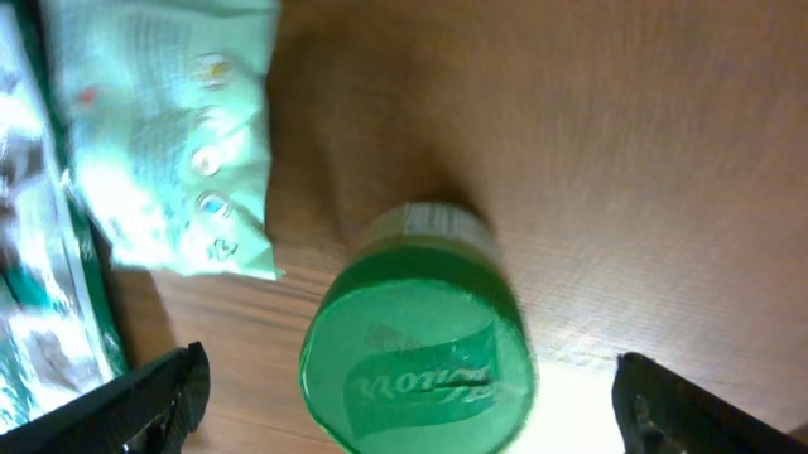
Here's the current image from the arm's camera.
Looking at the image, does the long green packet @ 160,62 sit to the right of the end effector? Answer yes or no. no
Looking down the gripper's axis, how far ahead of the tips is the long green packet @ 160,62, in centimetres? 7.4 centimetres
